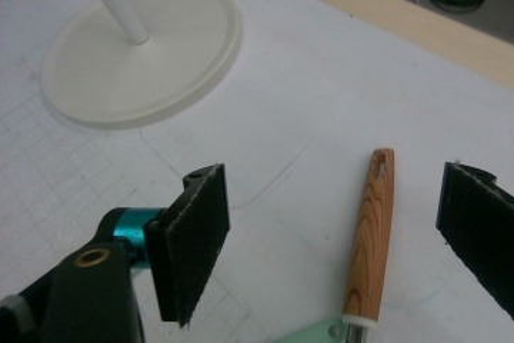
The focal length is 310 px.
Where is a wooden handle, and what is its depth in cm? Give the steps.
Pixel: (373, 226)
Opposite edges: (359, 319), (384, 149)
Size in the image = √((384 - 359)² + (319 - 149)²) = 172 px
Physical size ≈ 11.5 cm
Depth = focal length × physical size / size in the image = 310 × 11.5 / 172 = 20.7 cm
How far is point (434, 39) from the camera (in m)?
0.29
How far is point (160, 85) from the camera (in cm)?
28.4
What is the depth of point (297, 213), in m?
0.23
